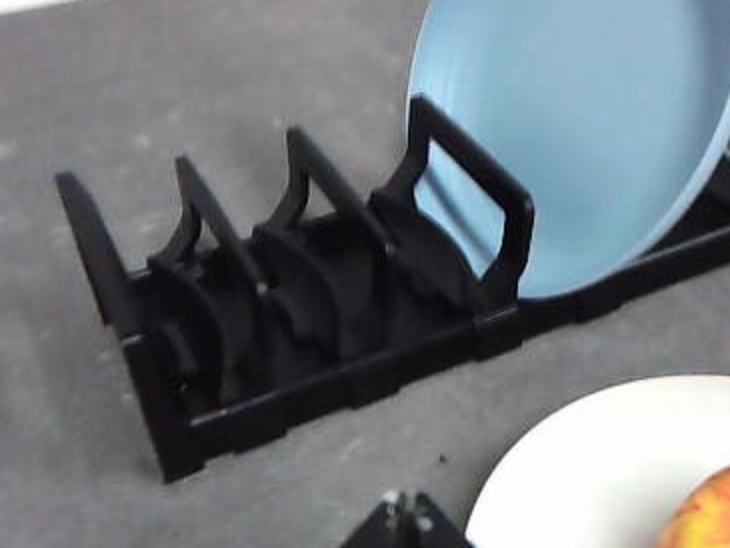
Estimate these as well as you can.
Question: Next: the point at (43, 237) or the point at (327, 499), which is closer to the camera?
Answer: The point at (327, 499) is nearer.

Question: Can you measure the point at (667, 283) to the plate seen at (593, 479)?
Answer: That's roughly 14.2 cm.

Question: From where this photo was taken, how far away is the plate seen at (593, 479)?
Answer: I'd say 33.4 cm.

